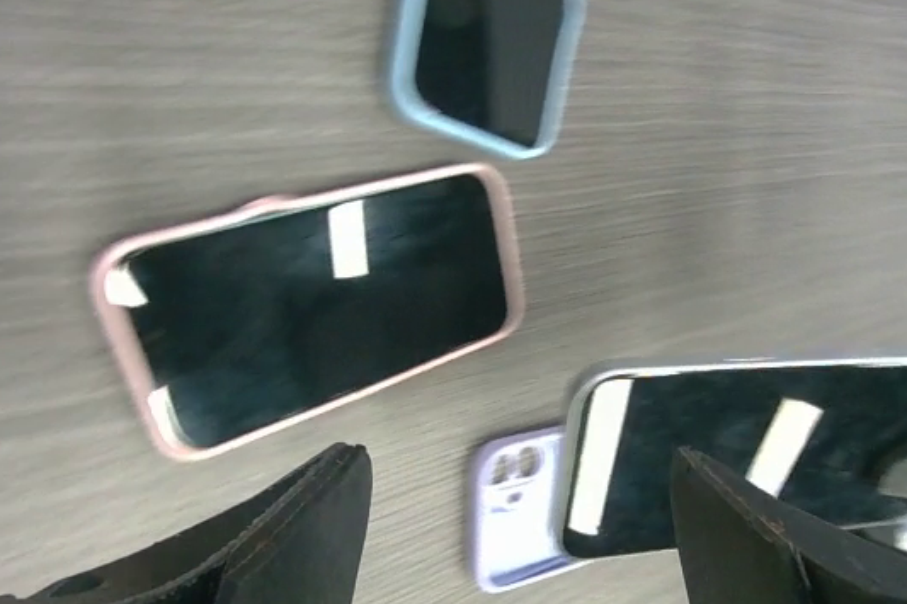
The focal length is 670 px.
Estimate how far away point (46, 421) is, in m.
0.204
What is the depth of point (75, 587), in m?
0.071
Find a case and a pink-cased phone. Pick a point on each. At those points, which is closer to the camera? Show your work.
Case: pixel (409, 101), depth ≈ 24.5 cm
Pink-cased phone: pixel (114, 320), depth ≈ 20.0 cm
Compare the depths: 20.0 < 24.5
Closer: pink-cased phone
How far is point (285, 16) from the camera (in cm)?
22.4
